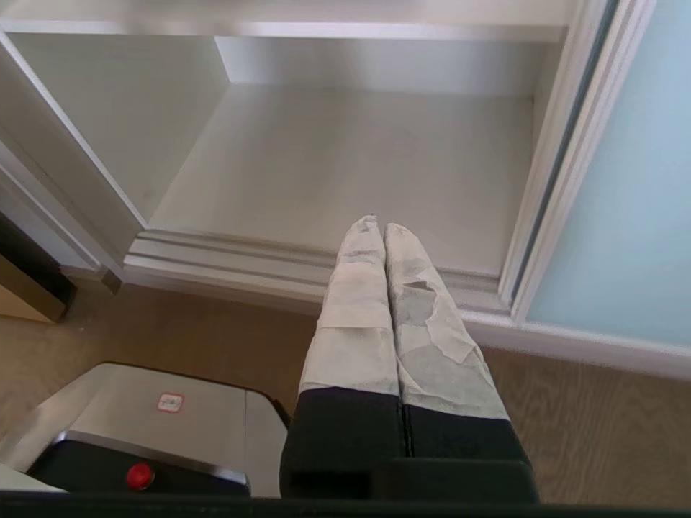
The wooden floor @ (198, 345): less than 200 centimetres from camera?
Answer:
yes
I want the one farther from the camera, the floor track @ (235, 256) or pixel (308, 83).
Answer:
pixel (308, 83)
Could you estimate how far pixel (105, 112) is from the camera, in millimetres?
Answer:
866
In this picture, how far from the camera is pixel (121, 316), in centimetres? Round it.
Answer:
103
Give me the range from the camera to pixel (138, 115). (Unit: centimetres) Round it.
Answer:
95
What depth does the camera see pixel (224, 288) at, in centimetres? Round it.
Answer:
98
